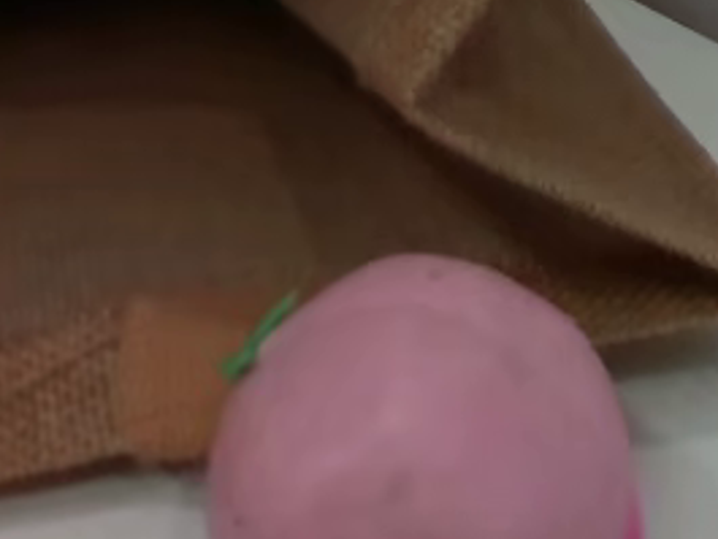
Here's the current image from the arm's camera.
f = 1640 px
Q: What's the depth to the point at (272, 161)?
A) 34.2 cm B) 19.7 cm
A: A
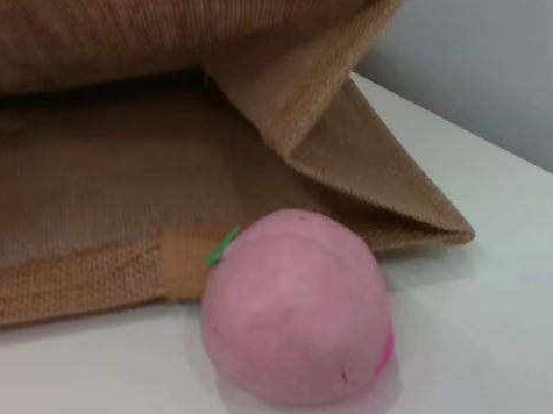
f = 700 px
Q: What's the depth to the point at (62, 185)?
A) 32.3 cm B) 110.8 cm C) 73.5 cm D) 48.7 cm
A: A
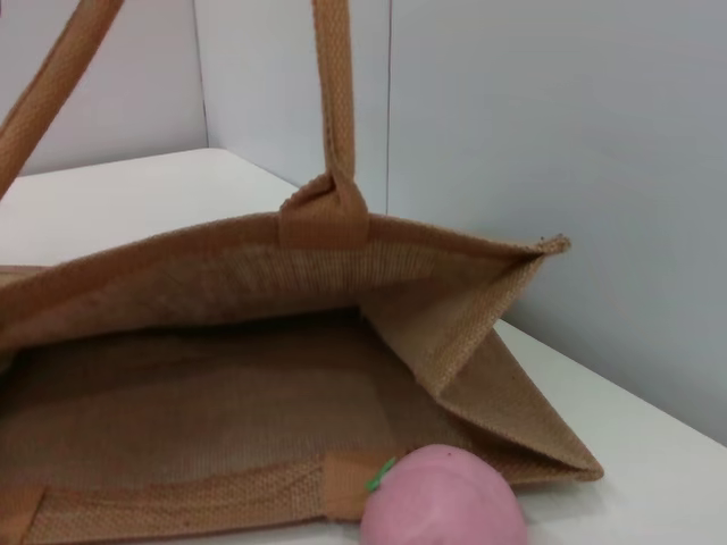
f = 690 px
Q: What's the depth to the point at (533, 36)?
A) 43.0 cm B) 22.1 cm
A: A
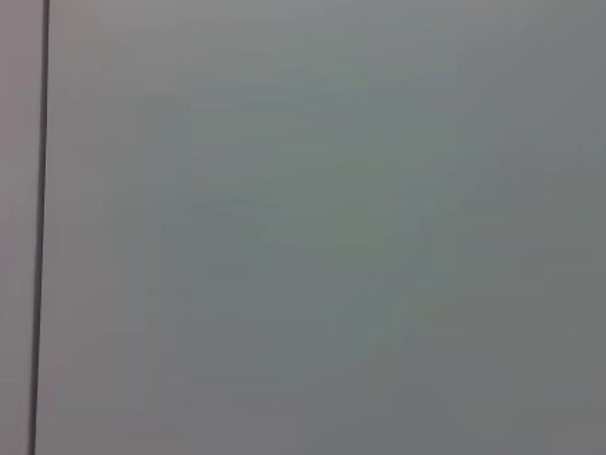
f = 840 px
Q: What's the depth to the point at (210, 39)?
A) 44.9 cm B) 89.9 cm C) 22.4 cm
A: A
